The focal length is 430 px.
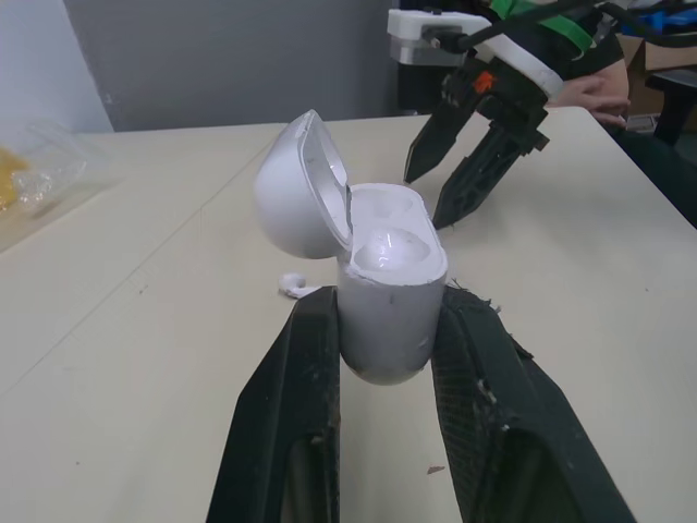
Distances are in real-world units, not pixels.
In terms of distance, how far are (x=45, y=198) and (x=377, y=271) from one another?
512mm

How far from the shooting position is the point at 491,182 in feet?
0.896

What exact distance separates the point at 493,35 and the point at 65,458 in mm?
304

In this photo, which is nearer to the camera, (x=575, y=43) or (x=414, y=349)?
(x=414, y=349)

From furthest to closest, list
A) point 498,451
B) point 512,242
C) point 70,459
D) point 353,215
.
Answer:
1. point 512,242
2. point 70,459
3. point 353,215
4. point 498,451

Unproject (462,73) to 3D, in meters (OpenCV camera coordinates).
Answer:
(0.070, -0.117, 0.261)

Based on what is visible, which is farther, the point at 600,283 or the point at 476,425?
the point at 600,283

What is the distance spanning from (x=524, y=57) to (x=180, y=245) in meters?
0.288

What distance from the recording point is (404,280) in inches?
2.94

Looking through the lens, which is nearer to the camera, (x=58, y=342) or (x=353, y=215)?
(x=353, y=215)

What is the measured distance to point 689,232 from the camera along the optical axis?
11.85 inches

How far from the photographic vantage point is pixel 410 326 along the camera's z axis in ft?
0.259

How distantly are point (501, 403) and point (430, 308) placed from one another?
0.022m

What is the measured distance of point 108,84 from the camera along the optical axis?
31.29 inches

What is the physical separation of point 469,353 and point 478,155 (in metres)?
0.221

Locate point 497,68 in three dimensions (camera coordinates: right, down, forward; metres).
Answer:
(0.085, -0.113, 0.243)

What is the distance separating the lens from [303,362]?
6.8cm

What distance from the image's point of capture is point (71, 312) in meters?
0.293

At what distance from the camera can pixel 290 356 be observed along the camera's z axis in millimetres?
69

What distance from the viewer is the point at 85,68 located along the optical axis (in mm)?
739

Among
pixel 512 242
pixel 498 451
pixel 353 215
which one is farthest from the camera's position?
pixel 512 242

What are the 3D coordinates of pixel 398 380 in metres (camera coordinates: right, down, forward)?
(0.010, 0.024, 0.087)

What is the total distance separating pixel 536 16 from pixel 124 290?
31.3 cm
